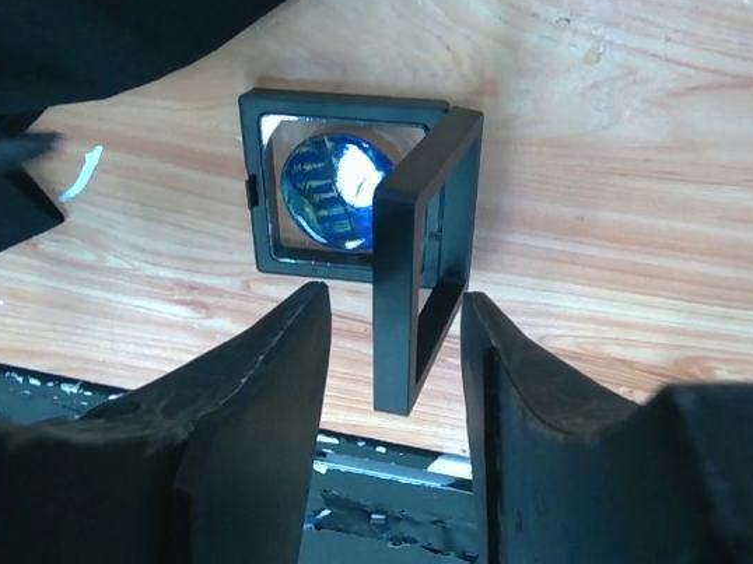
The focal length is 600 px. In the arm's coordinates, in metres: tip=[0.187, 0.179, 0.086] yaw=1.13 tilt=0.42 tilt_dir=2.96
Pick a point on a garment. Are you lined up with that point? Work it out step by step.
Garment: pixel (20, 3)
Going straight down, the gripper lands at: (392, 297)
Gap right in the image ≈ -0.118 m
Gap up in the image ≈ 0.064 m
Image right, in the arm's axes = (cos(yaw), sin(yaw)) = (cos(1.13), sin(1.13)) = (0.427, 0.904)
Image up, in the arm's axes = (-sin(yaw), cos(yaw)) = (-0.904, 0.427)
Move = gap right × image right + gap up × image up = -0.118 × (0.427, 0.904) + 0.064 × (-0.904, 0.427) = (-0.108, -0.079) m
Goal = tip + move = (0.187, 0.179) + (-0.108, -0.079) = (0.079, 0.100) m
Distance to move = √((-0.108)² + (-0.079)²) = 0.134 m
Lined up (within 0.02 m)? 0.134 ≥ 0.02, so no
